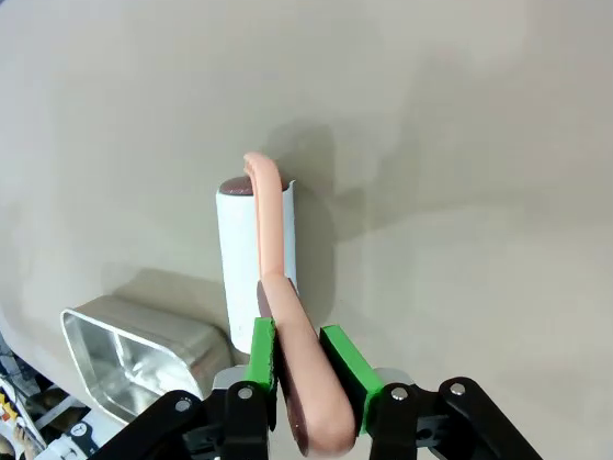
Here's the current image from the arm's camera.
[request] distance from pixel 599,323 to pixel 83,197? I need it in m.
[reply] about 0.421 m
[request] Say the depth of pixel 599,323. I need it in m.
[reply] about 0.179 m
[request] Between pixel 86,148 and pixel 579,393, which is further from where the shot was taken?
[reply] pixel 86,148
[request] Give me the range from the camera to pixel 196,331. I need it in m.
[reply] about 0.294 m
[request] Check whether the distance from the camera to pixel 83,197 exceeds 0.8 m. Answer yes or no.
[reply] no
